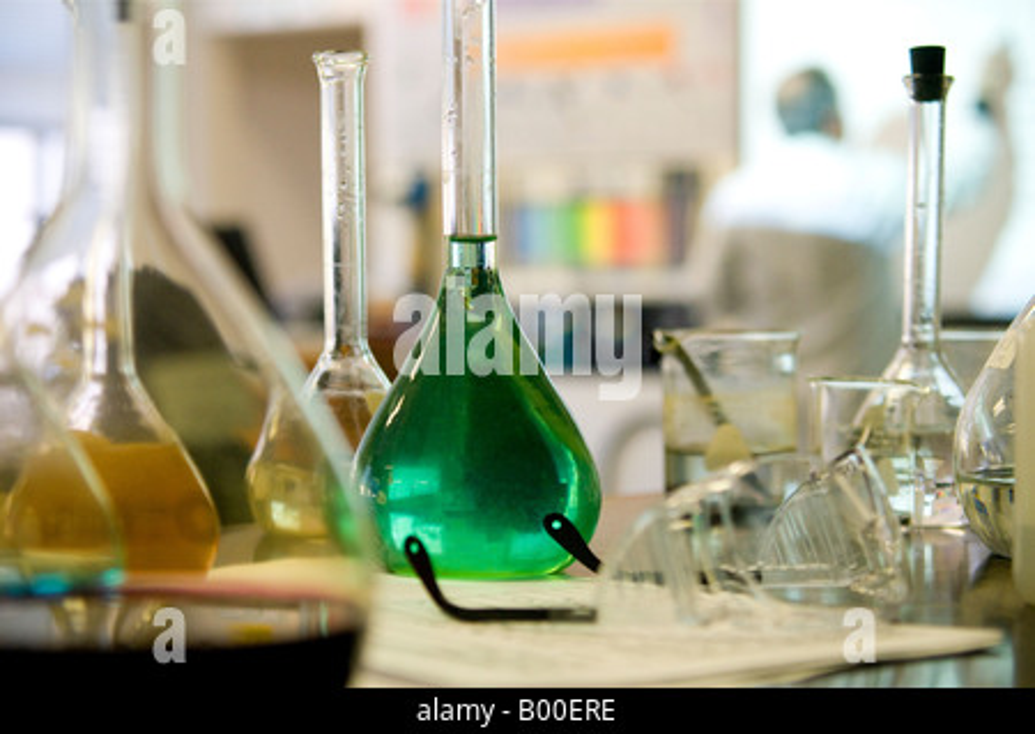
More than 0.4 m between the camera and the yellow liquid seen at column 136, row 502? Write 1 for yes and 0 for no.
1

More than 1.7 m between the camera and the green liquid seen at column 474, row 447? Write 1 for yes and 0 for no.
0

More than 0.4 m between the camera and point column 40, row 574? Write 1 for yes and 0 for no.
1

